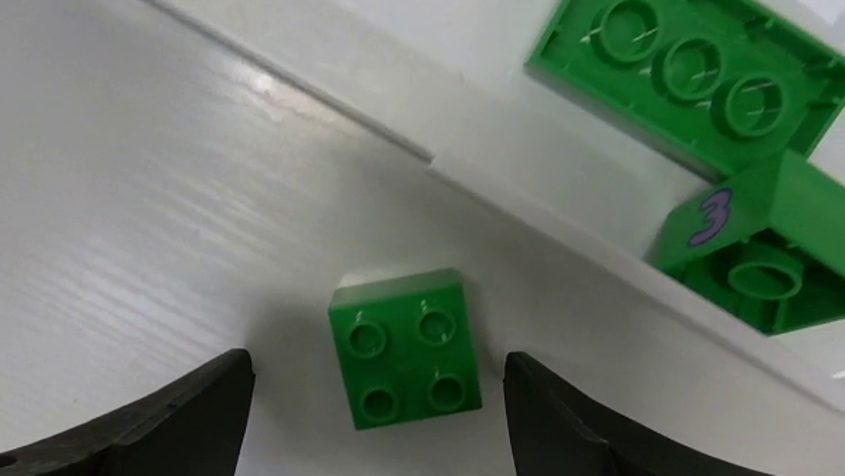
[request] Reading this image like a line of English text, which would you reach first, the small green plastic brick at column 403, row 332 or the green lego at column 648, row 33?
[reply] the small green plastic brick
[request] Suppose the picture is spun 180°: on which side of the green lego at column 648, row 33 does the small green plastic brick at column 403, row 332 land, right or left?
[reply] right
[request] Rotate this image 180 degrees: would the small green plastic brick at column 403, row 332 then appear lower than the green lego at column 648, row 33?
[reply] no
